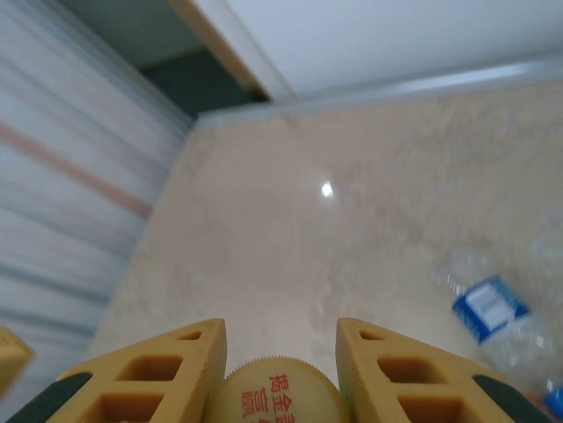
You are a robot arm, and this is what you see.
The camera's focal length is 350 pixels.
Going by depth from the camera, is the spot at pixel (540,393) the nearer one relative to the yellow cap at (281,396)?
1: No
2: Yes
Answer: 1: No
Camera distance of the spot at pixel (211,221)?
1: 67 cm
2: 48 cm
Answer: 1: 67 cm
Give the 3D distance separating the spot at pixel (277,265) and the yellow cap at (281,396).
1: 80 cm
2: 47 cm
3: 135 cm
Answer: 2: 47 cm
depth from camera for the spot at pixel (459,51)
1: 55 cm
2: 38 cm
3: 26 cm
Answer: 1: 55 cm
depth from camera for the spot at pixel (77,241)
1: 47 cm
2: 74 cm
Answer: 2: 74 cm
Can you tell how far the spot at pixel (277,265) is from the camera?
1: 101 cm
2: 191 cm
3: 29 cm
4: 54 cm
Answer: 4: 54 cm
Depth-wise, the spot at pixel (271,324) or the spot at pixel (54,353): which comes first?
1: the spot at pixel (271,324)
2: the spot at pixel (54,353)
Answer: 1: the spot at pixel (271,324)
